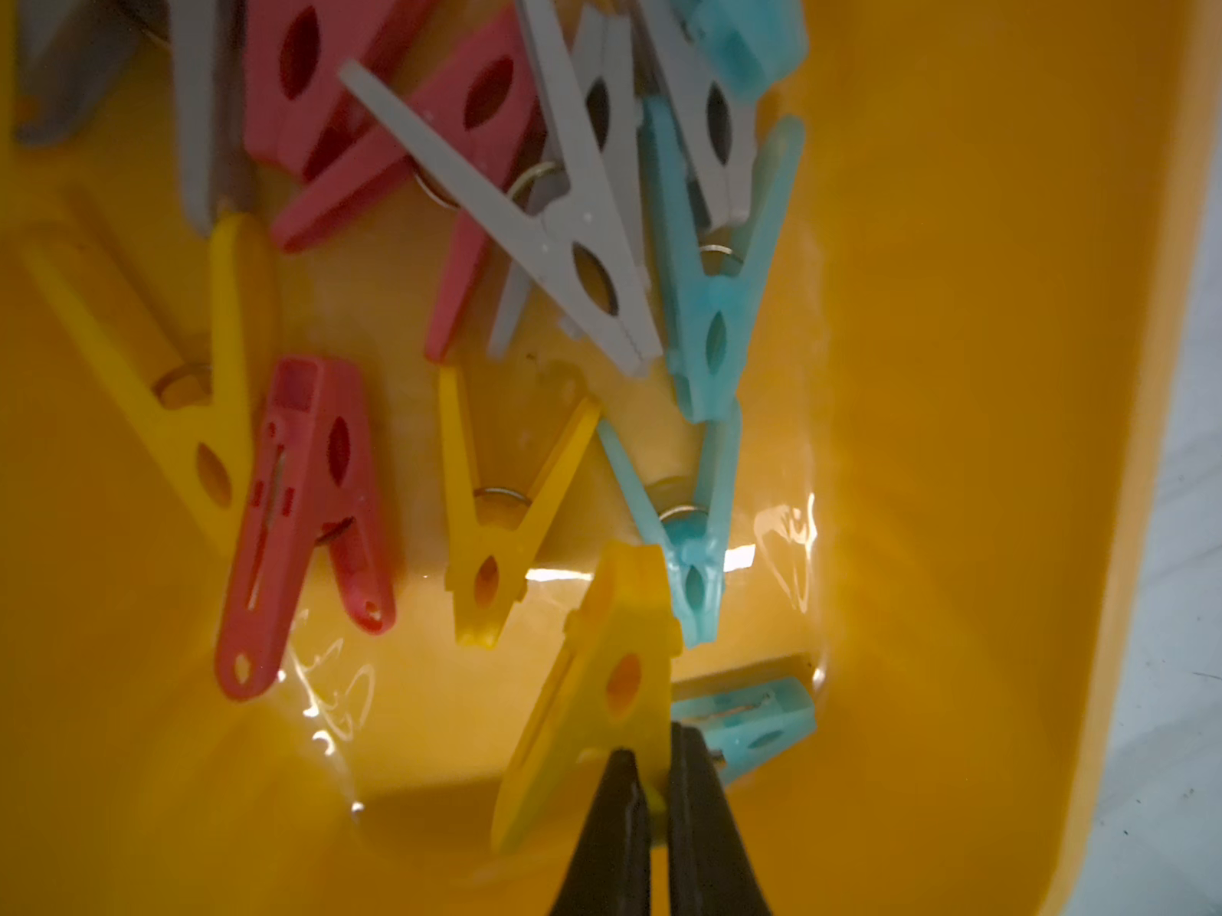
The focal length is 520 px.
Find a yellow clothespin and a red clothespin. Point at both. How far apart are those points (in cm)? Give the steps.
Yellow clothespin: pixel (602, 707), depth: about 8.1 cm
Red clothespin: pixel (311, 492), depth: about 9.4 cm
Difference across the image: about 6.2 cm
Depth difference = 9.4 - 8.1 = 1.3 cm
Total distance = sqrt(difference across the image^2 + depth difference^2) = sqrt(6.2^2 + 1.3^2) = 6.3 cm
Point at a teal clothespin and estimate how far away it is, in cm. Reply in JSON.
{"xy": [709, 305], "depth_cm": 10.0}
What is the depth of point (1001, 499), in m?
0.093
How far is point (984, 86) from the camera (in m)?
0.076
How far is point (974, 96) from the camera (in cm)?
7.8
